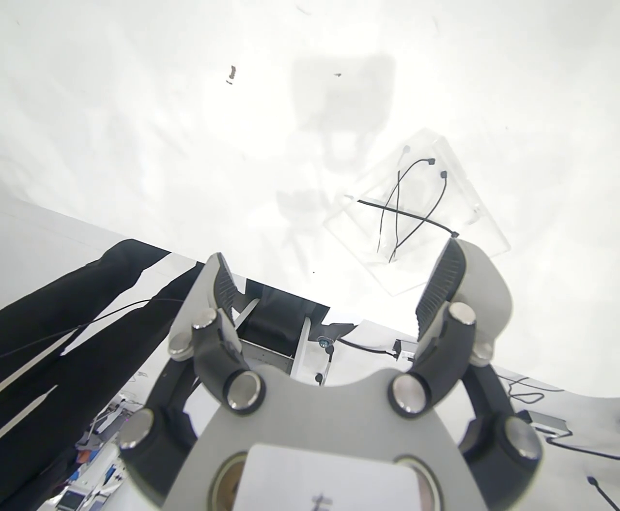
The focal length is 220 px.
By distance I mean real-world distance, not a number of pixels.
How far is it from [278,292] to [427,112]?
0.705m

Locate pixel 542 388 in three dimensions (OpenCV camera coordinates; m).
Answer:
(1.320, 0.923, 1.329)

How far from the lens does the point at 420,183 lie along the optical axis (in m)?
0.169

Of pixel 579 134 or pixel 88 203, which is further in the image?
pixel 88 203

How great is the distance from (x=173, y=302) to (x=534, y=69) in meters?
1.018

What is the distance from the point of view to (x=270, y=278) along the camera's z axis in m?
0.265

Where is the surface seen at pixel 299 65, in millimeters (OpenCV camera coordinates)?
(-20, -116, 143)

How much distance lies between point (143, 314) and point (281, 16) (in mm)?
923

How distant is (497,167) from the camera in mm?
153

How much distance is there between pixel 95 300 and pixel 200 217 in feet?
2.339

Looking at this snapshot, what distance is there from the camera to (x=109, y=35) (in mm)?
155

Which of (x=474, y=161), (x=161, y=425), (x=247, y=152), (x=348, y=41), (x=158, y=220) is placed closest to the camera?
(x=161, y=425)

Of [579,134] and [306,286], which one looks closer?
[579,134]

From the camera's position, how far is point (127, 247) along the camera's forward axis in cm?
77.1

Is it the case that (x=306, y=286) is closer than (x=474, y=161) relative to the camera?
No

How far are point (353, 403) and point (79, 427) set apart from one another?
82.4 centimetres

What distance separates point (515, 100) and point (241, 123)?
18.7 cm

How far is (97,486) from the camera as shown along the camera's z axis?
6.581 feet

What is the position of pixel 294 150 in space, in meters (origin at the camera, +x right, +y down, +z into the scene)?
(-0.027, -0.072, 0.174)

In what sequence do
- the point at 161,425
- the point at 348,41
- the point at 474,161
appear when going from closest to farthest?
1. the point at 161,425
2. the point at 348,41
3. the point at 474,161

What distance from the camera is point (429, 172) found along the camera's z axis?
16.3cm

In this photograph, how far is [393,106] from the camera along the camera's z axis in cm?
14.6

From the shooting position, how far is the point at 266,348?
2.274ft
